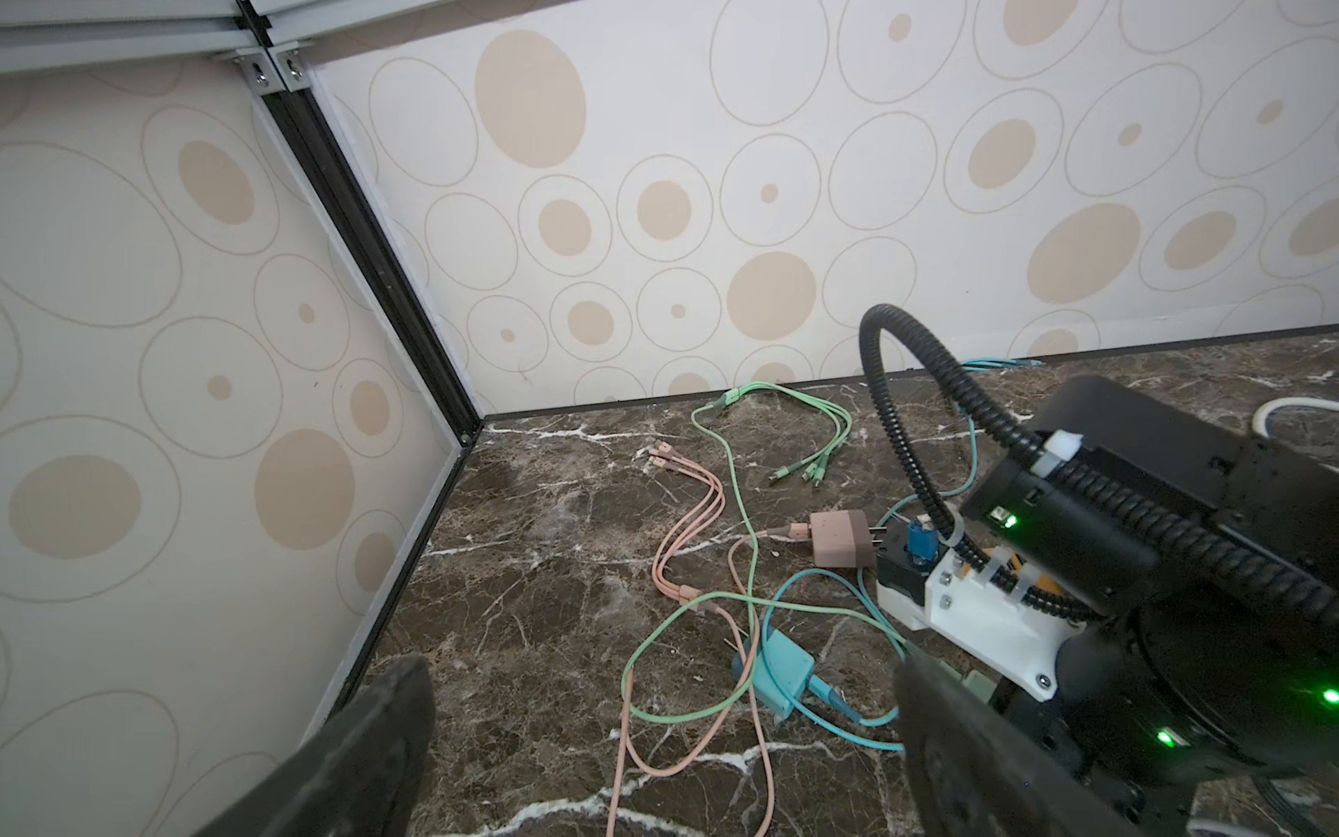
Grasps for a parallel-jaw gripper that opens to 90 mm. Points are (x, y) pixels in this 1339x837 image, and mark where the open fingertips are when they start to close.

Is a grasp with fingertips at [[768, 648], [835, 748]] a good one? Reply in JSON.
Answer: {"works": false, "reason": "finger_hits_object"}

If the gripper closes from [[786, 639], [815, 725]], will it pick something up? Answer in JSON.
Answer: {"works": false, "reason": "finger_hits_object"}

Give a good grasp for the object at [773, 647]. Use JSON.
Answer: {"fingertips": [[796, 745], [831, 665]]}

